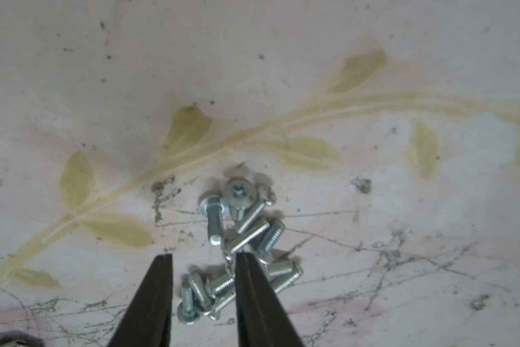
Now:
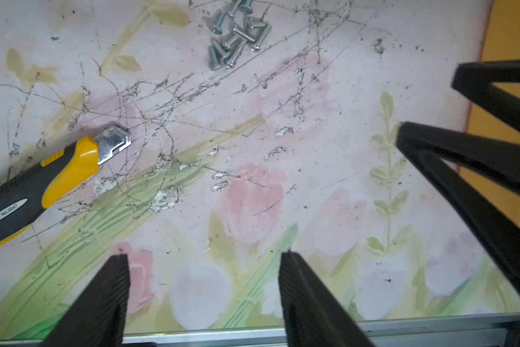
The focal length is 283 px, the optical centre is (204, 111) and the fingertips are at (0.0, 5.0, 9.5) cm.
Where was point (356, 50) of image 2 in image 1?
[438, 302]
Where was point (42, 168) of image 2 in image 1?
out of view
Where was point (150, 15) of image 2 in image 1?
[78, 227]
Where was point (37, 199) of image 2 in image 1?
out of view
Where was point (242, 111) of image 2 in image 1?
[222, 341]
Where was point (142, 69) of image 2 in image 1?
[63, 287]
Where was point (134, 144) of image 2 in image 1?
out of view
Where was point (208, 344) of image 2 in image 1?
out of view
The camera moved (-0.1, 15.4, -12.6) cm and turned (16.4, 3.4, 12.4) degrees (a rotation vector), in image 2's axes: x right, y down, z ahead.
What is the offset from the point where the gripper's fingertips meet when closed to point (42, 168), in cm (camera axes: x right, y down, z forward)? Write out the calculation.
Same point in image 1: out of view, so can't triangulate
Estimated depth ≈ 20.9 cm
Right of the camera ≈ -12.0 cm
Down from the camera ≈ 3.9 cm
Offset = (right, down, depth) - fingertips = (-12.0, 3.9, 20.9) - (0.0, 5.0, 9.5) = (-12.0, -1.1, 11.4) cm
Between the fingers? no
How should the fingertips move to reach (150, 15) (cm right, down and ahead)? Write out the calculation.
Same point in image 1: (78, 227)
Lens distortion: small
Corrected for the turn = (78, 227) rotated by (-16.4, -3.4, -12.4) degrees = (74, 378)
Disparity in y = 378 - 15 = 363 px
Pixels from centre = 378 - 111 = 267 px
Depth = (focal length · move down - pixels from centre · move ahead) / disparity = (283 · 15.4 - 267 · (-12.6)) / 363 = (4358.2 - (-3364.2)) / 363 = 7722.4 / 363 = 21.3 cm
Right of the camera ≈ -4.1 cm
Down from the camera ≈ -6.7 cm
Offset = (right, down, depth) - fingertips = (-4.1, -6.7, 21.3) - (0.0, 5.0, 9.5) = (-4.1, -11.7, 11.8) cm
Between the fingers? no
